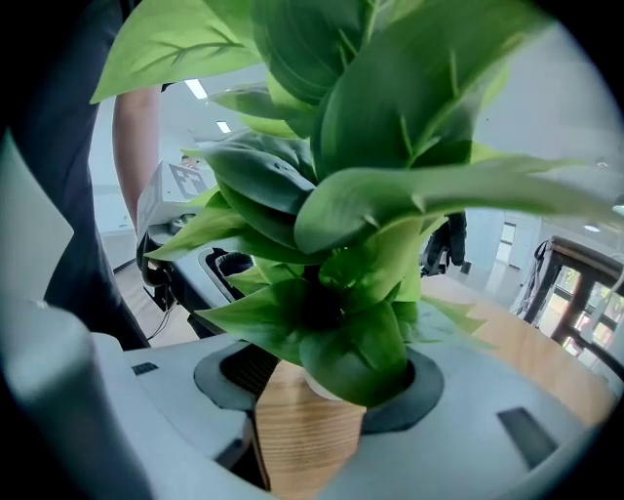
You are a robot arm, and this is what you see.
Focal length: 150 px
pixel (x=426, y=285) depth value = 41 centimeters.
